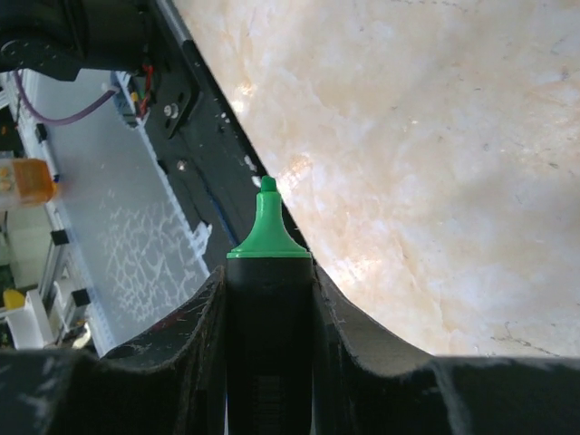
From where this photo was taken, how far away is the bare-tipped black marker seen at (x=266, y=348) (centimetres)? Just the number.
11.7
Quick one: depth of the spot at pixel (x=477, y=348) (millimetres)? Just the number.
203
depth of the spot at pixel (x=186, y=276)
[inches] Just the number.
15.9
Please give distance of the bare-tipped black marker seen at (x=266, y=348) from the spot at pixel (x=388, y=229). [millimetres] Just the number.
132
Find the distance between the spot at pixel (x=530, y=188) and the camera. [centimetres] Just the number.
17.3
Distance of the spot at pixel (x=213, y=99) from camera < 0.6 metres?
Yes.
